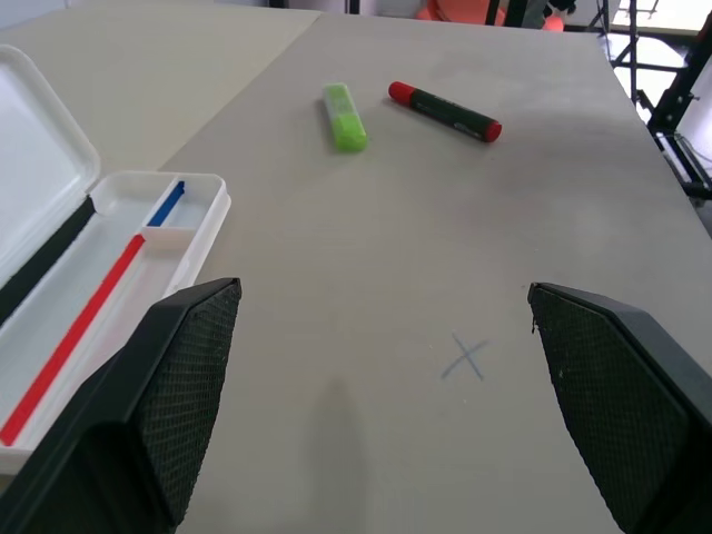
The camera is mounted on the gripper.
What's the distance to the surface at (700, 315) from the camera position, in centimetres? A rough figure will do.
23 centimetres
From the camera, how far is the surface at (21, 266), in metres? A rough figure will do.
0.22 metres
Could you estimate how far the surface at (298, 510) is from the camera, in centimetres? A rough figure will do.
15 centimetres
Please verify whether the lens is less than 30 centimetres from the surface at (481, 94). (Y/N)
N
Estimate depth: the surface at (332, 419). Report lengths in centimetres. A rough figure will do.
18 centimetres
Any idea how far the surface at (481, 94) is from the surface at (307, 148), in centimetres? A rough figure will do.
22 centimetres
